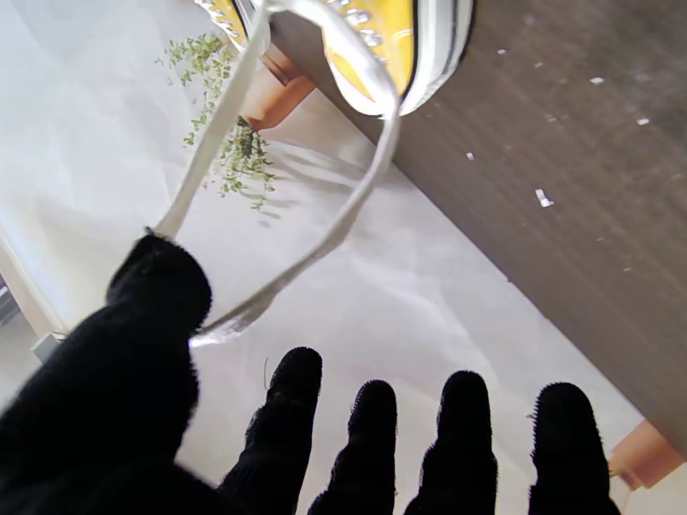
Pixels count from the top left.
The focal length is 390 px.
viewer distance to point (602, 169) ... 0.19 m
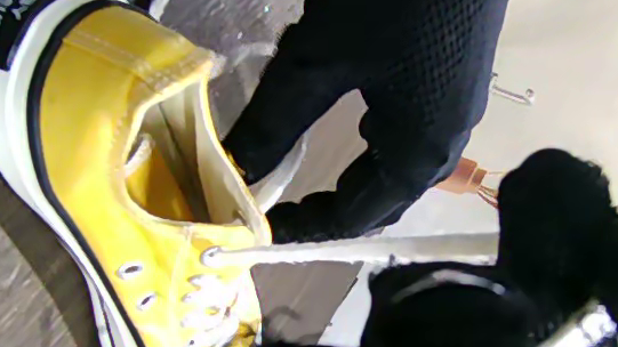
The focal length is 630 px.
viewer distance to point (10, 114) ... 0.18 m
